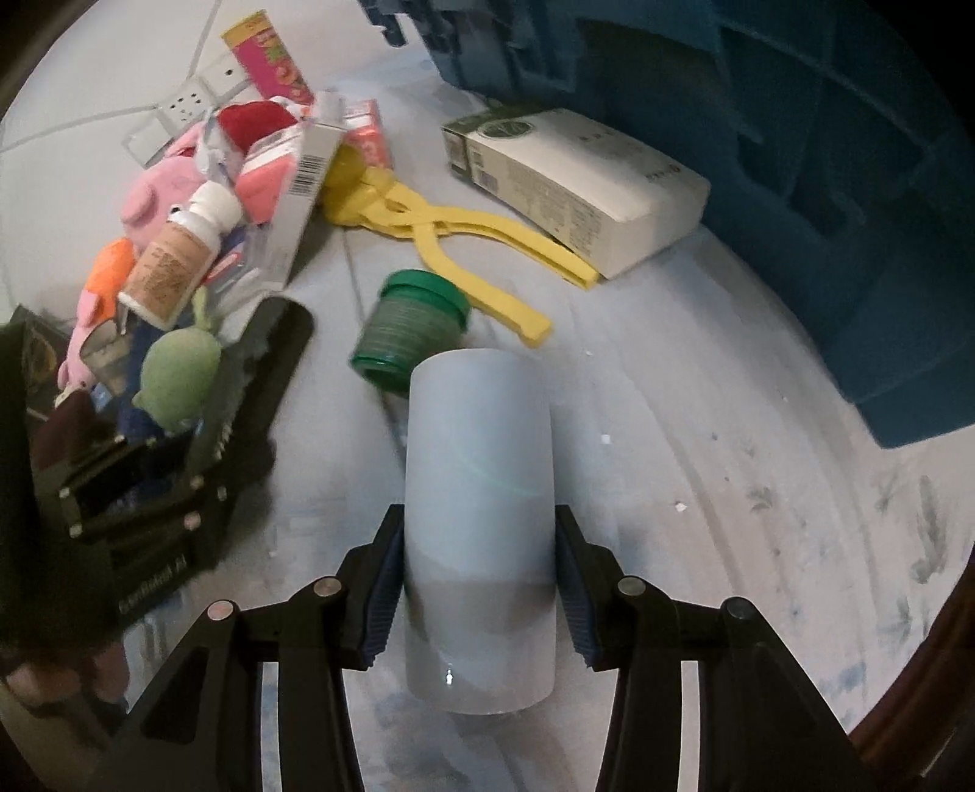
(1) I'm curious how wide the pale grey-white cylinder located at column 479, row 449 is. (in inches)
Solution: 1.6 inches
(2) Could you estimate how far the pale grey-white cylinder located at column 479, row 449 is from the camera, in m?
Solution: 0.100 meters
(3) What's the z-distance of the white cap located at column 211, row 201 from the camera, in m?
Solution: 0.173 meters
